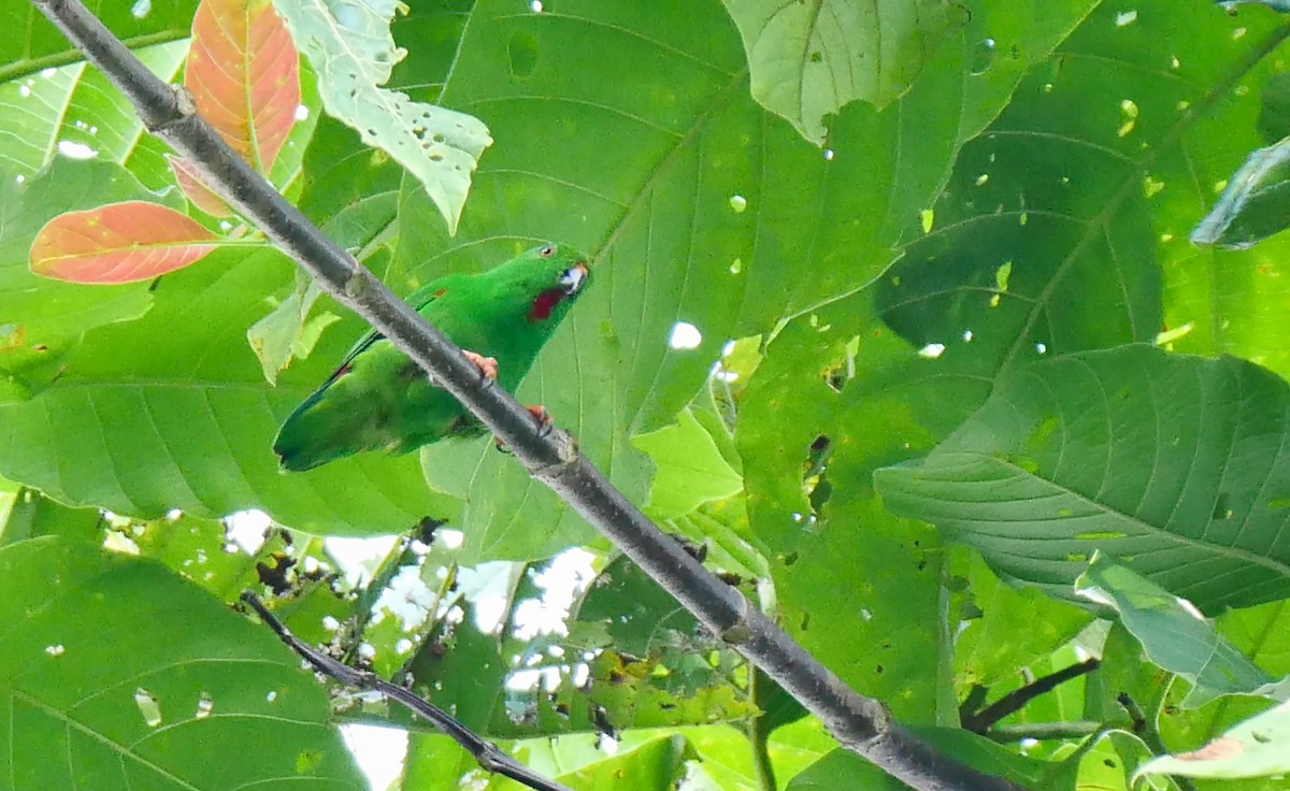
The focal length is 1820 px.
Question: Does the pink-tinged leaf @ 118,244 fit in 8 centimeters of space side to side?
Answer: Yep.

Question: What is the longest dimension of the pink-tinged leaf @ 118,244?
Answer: 7.3 centimeters.

